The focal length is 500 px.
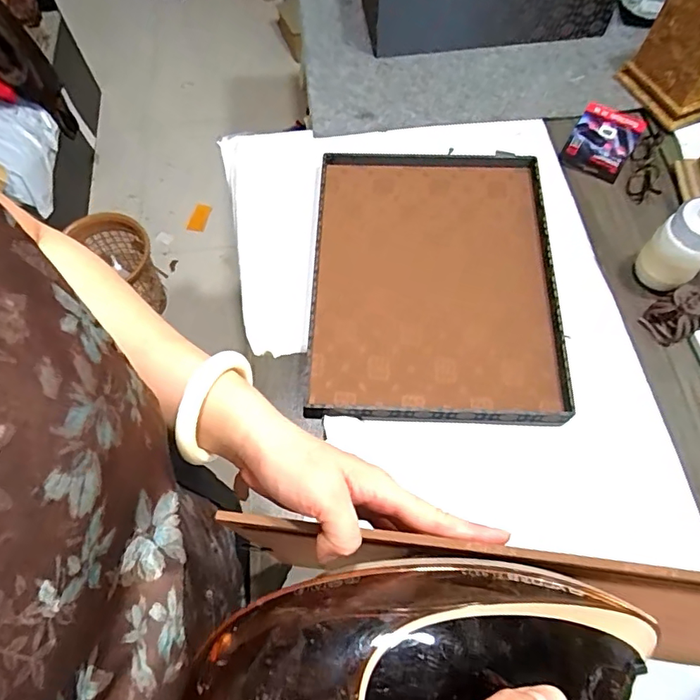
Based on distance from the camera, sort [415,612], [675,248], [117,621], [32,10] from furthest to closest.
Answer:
[32,10] > [675,248] > [415,612] > [117,621]

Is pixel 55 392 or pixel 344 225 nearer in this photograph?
pixel 55 392

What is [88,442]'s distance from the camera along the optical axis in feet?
0.628

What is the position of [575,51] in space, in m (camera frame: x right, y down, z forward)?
(0.441, -0.584, 1.012)

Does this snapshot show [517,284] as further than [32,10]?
No

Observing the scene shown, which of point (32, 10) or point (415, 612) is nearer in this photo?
point (415, 612)

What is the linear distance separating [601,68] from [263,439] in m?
1.037

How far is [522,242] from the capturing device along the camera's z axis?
79.2 centimetres

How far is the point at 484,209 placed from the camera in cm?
82.7

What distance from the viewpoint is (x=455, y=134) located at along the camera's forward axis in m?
0.887

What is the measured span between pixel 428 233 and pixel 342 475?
1.982ft

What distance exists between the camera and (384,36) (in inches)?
38.42

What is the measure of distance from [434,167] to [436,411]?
16.96 inches

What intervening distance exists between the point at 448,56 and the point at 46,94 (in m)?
1.094

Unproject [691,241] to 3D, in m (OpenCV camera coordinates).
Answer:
(0.453, -0.143, 0.678)

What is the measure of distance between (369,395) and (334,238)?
0.883ft

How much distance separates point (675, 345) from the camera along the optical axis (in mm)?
723

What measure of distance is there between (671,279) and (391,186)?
1.457 ft

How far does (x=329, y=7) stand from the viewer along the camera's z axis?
42.54 inches

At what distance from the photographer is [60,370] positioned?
0.191 m

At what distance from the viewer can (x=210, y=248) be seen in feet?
5.735

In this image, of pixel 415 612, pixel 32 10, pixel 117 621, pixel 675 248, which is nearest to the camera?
pixel 117 621

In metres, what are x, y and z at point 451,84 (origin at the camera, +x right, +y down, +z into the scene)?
(0.186, -0.484, 0.939)
